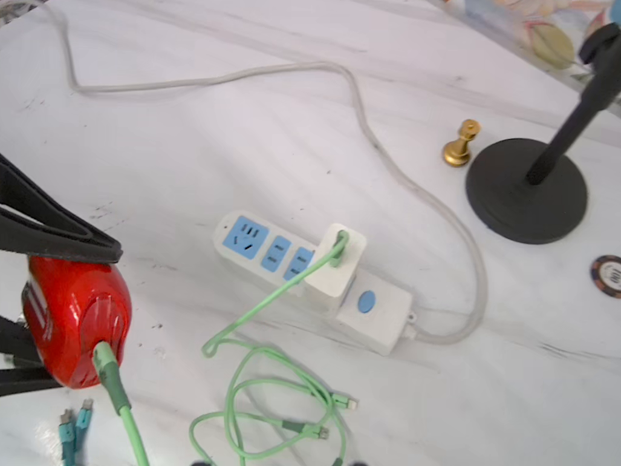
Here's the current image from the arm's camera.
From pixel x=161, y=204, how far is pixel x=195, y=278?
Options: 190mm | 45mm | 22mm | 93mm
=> 93mm
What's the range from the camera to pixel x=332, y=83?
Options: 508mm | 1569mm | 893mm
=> 508mm
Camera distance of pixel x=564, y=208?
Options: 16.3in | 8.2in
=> 16.3in
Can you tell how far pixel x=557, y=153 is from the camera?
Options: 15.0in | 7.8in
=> 15.0in
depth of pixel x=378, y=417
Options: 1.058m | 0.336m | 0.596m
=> 0.336m
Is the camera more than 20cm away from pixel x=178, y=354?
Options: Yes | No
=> Yes
